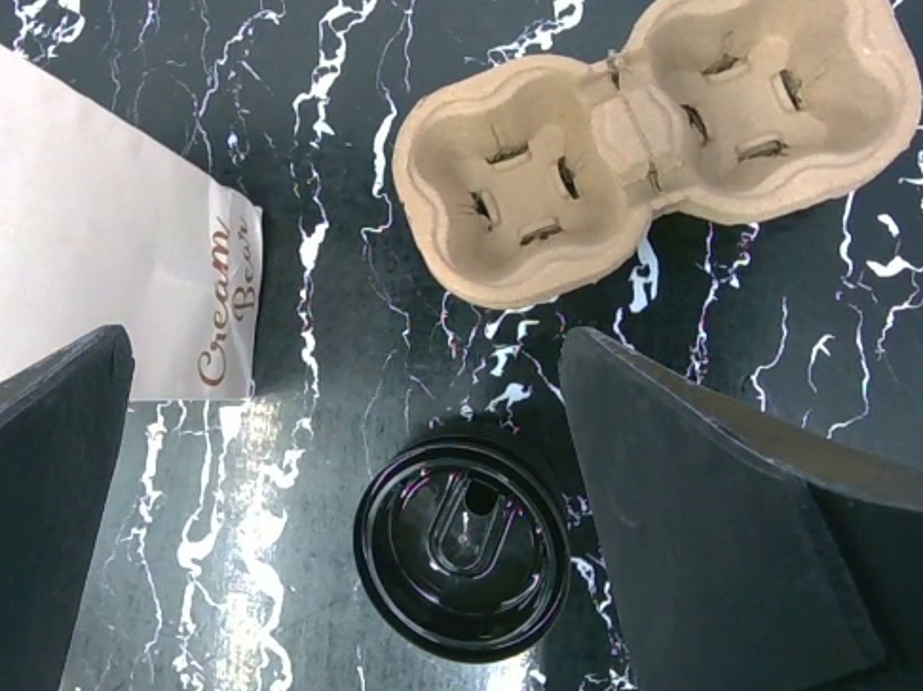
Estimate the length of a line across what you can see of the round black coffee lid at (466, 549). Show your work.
True size ≈ 8.6 cm
Edge pixels: (359, 566), (562, 535)
Apparent size = √((562 - 359)² + (566 - 535)²) = 205 px
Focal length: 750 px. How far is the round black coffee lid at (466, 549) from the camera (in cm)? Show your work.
Distance from the camera = focal length × true size / apparent size = 750 × 8.6 / 205 = 31.5 cm
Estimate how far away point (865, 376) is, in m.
0.342
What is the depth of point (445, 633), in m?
0.306
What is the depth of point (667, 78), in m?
0.343
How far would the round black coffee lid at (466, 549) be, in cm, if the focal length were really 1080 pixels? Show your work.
Distance from the camera = focal length × true size / apparent size = 1080 × 8.6 / 205 = 45.3 cm
